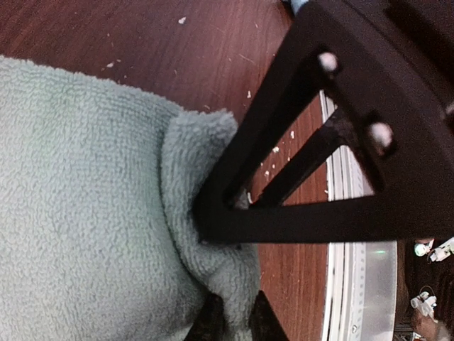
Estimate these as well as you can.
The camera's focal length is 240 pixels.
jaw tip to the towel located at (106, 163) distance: 3 in
